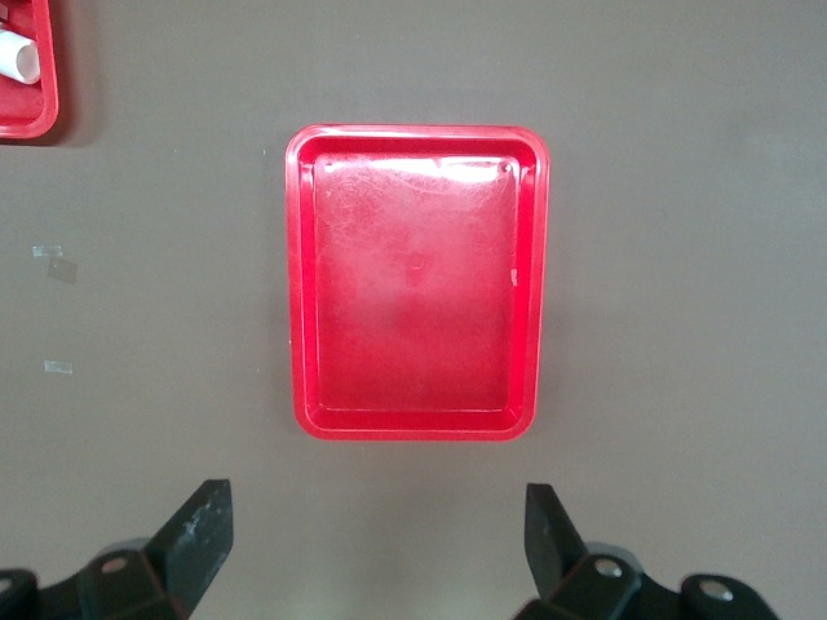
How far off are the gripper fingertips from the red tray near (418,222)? 40.4 cm
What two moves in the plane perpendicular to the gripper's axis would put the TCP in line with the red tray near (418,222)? right by 1.6 cm, then up by 11.1 cm
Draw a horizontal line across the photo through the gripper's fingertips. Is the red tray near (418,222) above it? yes
